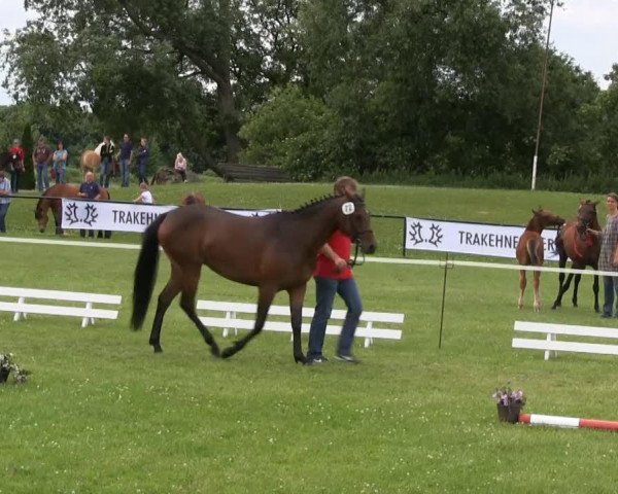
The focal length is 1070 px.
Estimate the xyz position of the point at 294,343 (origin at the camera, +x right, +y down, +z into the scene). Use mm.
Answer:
(-165, 1066, 11875)

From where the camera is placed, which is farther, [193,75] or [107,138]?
[193,75]

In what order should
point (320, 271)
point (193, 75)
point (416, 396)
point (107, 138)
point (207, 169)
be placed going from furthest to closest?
point (207, 169)
point (193, 75)
point (107, 138)
point (320, 271)
point (416, 396)

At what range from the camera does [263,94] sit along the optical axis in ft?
203

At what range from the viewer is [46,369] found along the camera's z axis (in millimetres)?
10875

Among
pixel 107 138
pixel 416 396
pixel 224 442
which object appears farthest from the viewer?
pixel 107 138

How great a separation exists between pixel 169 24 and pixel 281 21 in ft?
32.2

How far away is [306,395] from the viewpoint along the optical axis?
995 centimetres

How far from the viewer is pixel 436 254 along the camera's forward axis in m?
26.8

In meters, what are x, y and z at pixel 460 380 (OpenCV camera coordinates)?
(1.60, 1.40, 11.30)

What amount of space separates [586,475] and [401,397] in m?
2.82

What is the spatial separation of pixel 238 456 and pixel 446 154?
39484 millimetres

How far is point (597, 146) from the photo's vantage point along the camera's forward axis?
49.9 m

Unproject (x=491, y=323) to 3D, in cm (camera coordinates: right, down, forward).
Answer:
(277, 116, 1625)

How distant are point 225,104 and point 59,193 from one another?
31.3 meters

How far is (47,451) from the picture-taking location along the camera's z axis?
782 cm

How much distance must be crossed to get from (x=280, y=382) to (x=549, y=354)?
165 inches

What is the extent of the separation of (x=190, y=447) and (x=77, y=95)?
40247 millimetres

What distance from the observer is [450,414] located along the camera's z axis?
9344 mm

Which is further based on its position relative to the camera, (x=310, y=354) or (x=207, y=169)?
(x=207, y=169)

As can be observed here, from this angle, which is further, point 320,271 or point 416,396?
point 320,271

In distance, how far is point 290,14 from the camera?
61531 millimetres

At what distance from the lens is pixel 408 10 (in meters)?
41.9
